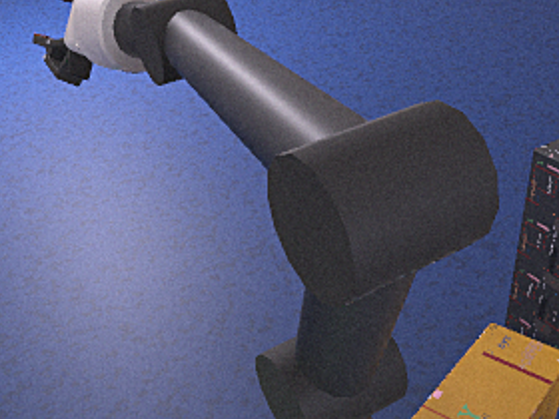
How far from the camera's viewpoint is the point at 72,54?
65.6cm

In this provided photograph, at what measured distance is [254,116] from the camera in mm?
332

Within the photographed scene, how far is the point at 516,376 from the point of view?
0.446 metres

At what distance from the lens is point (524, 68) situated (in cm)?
109.2

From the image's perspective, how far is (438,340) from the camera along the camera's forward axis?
590 mm
